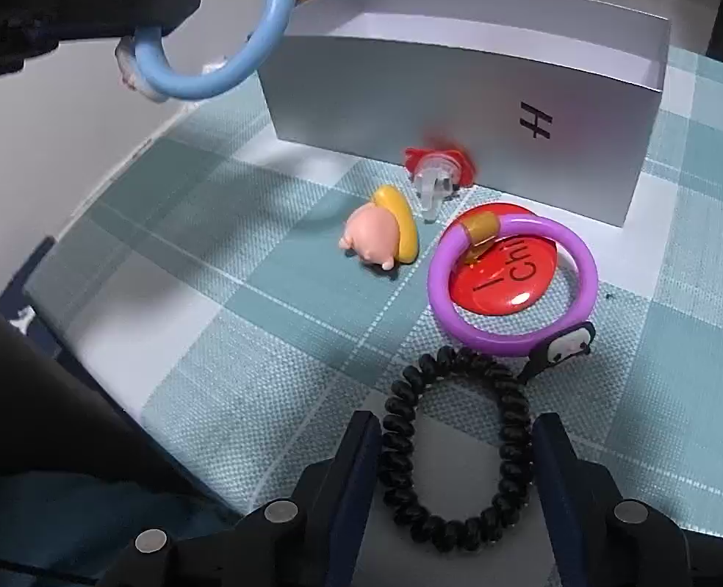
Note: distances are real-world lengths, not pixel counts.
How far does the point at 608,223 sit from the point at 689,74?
187 mm

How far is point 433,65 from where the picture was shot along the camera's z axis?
0.493 ft

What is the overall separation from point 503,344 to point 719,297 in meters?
0.092

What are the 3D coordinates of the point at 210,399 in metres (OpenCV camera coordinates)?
(-0.053, 0.035, 0.148)

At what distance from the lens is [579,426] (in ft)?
0.383

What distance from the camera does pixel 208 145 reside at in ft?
0.811

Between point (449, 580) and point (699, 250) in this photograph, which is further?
point (699, 250)

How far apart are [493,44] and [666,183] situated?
0.122 metres

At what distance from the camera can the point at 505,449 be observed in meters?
0.114

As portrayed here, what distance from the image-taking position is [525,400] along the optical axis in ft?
0.391

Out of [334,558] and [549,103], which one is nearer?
[334,558]

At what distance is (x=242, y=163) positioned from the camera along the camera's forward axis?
228mm

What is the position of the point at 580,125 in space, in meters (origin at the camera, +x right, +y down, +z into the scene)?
(0.073, -0.059, 0.135)

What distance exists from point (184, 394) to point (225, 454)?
1.16 inches

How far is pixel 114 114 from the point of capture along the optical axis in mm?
886

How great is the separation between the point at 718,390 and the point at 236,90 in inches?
12.52

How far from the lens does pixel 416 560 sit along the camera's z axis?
10.5cm

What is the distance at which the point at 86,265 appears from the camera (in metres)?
0.209

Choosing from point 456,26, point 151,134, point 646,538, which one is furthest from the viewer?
point 151,134

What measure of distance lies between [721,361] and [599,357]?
0.149 feet

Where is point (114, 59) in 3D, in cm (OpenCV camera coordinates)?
(-58.4, -51.2, 81.5)

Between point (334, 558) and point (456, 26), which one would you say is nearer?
point (334, 558)

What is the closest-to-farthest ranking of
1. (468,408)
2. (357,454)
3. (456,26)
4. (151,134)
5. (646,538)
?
(646,538)
(357,454)
(468,408)
(456,26)
(151,134)
